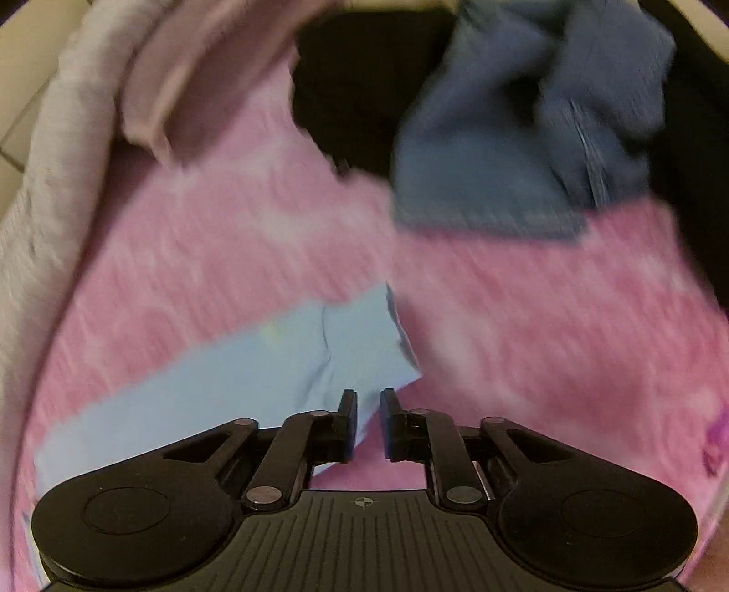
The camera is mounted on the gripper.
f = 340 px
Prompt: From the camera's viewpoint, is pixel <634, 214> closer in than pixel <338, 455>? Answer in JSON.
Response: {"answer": false}

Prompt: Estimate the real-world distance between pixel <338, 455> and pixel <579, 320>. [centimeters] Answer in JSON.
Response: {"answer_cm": 20.6}

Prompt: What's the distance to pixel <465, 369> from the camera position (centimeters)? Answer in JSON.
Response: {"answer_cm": 21.8}

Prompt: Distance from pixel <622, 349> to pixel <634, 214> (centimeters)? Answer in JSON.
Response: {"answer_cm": 13.4}

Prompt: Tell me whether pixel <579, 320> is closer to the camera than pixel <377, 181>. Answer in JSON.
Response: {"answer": true}

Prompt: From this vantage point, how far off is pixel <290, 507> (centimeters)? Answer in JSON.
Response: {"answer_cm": 5.9}

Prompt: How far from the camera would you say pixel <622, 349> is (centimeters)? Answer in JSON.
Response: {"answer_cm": 19.4}

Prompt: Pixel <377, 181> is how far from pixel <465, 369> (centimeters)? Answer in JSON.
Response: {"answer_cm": 17.6}

